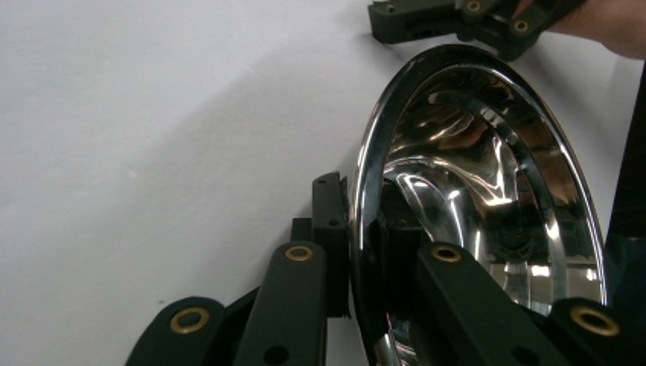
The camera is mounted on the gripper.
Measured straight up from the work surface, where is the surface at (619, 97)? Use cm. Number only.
0.0

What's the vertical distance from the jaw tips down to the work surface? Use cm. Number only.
3.0

